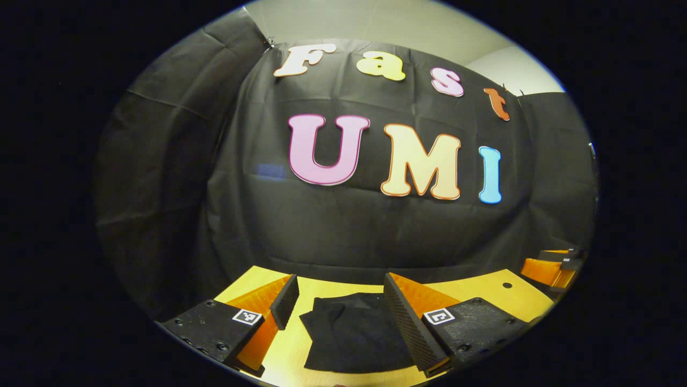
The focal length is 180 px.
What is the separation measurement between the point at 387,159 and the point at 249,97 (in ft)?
2.332

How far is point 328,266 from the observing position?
0.561 metres

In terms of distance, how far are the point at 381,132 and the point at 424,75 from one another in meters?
0.470

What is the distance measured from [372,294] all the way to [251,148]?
0.720m

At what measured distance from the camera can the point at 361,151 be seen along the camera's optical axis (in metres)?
0.562

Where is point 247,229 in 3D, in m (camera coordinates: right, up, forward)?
(-0.383, -0.154, 0.587)

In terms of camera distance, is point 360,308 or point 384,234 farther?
point 384,234

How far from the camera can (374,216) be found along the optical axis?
0.555 m

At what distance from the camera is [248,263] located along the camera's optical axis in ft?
1.908

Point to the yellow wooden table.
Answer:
(482, 292)

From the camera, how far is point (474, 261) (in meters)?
0.520

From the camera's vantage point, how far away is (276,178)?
581mm

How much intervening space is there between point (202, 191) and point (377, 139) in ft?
2.320

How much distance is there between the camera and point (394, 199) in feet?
1.808

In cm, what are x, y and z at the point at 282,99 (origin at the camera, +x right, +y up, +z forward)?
(-26.3, 46.6, 58.6)

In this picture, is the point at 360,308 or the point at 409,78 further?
the point at 409,78

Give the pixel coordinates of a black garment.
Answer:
(354, 333)

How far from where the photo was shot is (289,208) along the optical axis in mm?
576
